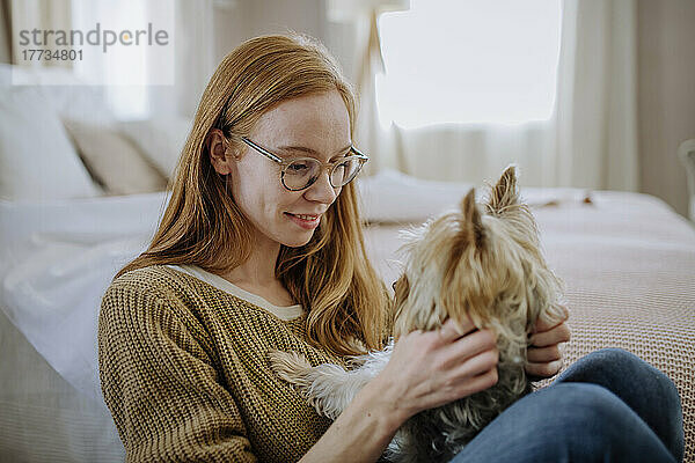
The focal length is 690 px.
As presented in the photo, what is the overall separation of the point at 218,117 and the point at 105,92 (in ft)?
7.33

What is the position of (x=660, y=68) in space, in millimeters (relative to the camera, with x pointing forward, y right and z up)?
(4676, 2138, 1110)

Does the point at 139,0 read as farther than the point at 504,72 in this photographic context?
No

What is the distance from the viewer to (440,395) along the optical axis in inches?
32.4

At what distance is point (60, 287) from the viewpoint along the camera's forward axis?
147 centimetres

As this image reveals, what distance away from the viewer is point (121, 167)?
8.27ft

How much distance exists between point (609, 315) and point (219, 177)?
29.6 inches

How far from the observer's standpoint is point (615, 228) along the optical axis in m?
2.26

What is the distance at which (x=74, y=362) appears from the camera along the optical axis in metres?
1.32

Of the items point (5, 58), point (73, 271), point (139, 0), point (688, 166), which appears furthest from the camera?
point (688, 166)

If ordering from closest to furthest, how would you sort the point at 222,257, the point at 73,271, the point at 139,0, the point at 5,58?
1. the point at 222,257
2. the point at 73,271
3. the point at 5,58
4. the point at 139,0

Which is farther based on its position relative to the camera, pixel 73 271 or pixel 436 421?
pixel 73 271

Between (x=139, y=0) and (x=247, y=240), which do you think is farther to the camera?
(x=139, y=0)

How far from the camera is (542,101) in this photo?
15.4ft

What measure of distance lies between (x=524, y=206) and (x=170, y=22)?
3.26 m

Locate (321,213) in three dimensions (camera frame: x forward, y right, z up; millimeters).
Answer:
(1123, -43, 29)

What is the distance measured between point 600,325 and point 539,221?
3.93ft

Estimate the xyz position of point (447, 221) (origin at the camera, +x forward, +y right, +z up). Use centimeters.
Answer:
(77, 11, 1)

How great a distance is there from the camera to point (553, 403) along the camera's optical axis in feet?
2.61

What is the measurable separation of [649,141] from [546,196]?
2.18 meters

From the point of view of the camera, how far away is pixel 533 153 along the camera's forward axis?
4789mm

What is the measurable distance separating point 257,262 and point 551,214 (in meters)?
1.64

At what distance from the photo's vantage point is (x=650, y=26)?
15.2 ft
